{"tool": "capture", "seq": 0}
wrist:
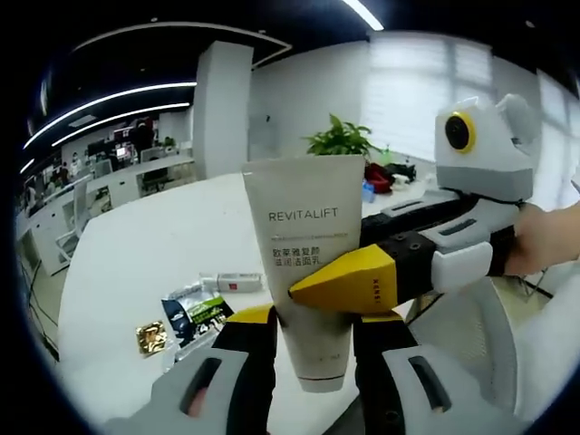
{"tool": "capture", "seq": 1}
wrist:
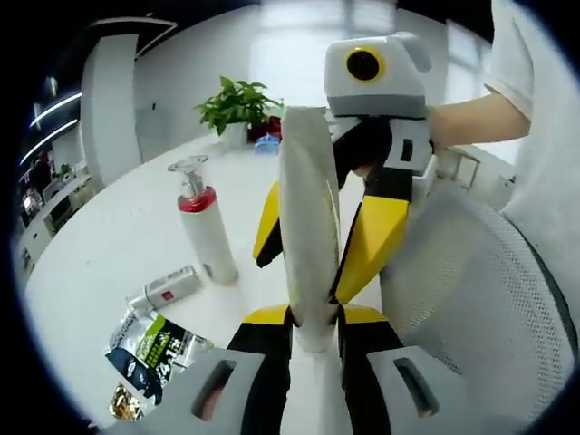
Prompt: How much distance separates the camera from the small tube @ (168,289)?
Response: About 0.188 m.

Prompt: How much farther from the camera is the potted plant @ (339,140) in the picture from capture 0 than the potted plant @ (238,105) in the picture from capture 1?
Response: 0.261 m.

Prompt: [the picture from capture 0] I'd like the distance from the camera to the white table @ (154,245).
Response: About 0.420 m.

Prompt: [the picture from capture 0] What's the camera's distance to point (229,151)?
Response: About 2.580 m.

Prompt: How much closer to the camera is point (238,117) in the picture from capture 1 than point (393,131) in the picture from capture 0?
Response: 1.169 m.

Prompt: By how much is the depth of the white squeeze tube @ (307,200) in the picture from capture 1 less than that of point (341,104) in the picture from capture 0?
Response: 2.028 m.

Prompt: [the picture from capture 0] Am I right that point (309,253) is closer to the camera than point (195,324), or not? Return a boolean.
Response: True

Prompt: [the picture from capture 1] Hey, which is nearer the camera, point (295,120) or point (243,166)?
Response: Point (295,120).

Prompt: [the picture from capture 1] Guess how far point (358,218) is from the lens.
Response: About 0.088 m.

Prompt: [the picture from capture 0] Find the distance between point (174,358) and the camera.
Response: About 0.177 m.

